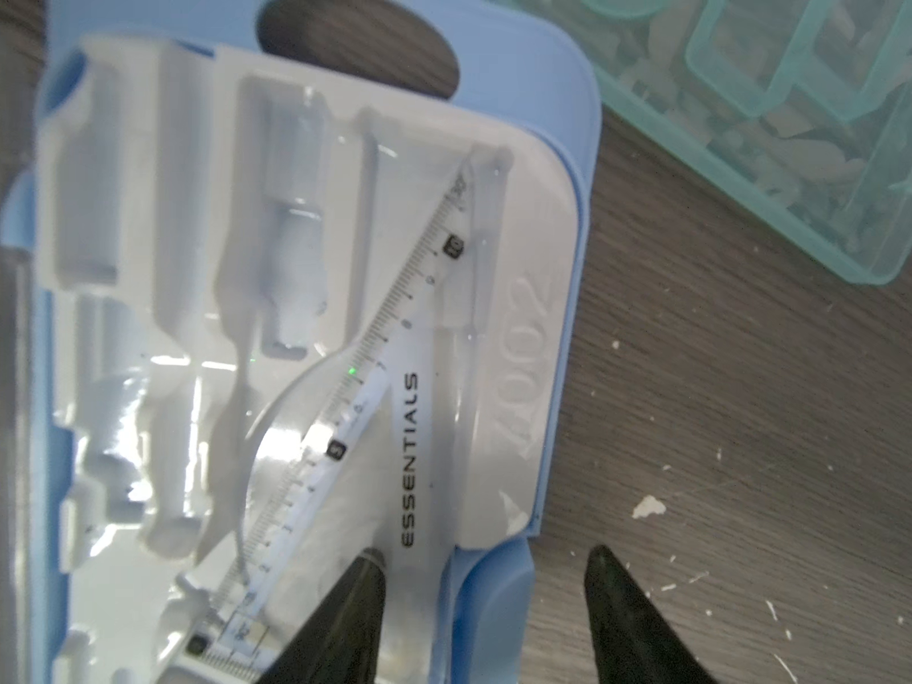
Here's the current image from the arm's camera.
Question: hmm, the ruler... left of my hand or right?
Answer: left

